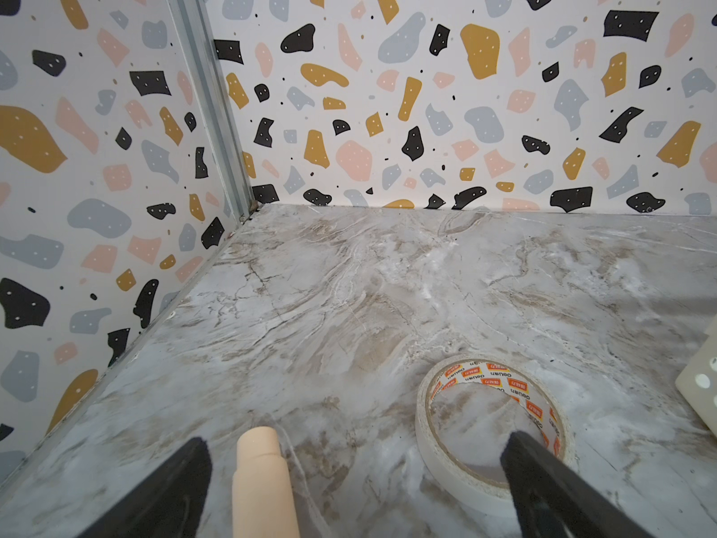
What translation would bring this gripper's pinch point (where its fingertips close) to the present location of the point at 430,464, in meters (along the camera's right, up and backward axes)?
(0.046, -0.057, -0.089)

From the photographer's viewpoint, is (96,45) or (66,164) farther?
(96,45)

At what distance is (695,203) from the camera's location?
44.3 centimetres

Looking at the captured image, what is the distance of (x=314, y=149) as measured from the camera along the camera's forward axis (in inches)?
19.08

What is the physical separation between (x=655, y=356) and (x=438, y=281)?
18.4 cm

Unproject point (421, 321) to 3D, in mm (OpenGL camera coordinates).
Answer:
(59, -48, -285)

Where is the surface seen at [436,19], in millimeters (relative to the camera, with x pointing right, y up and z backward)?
(95, 282, -380)

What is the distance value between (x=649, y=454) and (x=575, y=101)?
39.1 cm

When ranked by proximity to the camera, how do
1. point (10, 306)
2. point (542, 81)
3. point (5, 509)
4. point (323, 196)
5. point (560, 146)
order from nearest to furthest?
point (5, 509), point (10, 306), point (542, 81), point (560, 146), point (323, 196)

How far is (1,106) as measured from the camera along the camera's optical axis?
0.233 meters

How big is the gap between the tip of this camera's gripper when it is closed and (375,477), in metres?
0.115

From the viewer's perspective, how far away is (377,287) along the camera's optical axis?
12.91 inches

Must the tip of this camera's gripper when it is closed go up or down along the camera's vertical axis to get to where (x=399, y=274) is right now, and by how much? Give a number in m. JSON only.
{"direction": "up", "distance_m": 0.047}

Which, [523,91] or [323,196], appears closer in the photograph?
[523,91]

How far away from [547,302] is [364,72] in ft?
1.155

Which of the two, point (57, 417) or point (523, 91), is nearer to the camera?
point (57, 417)

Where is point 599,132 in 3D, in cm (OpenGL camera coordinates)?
(32.4, 17.1, -41.6)

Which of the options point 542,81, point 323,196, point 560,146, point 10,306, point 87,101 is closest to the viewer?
point 10,306

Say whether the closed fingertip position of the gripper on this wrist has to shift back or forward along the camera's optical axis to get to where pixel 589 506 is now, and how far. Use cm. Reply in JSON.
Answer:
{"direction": "back", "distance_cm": 2.8}

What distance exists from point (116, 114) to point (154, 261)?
6.02 inches

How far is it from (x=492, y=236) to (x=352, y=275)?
0.194 m

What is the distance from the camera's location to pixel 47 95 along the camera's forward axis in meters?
0.262

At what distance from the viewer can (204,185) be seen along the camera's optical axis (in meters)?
0.458

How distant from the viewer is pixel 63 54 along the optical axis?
0.898 ft

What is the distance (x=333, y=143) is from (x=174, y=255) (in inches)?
10.83

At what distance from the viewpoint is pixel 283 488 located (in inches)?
6.48

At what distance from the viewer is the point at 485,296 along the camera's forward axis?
30.9cm
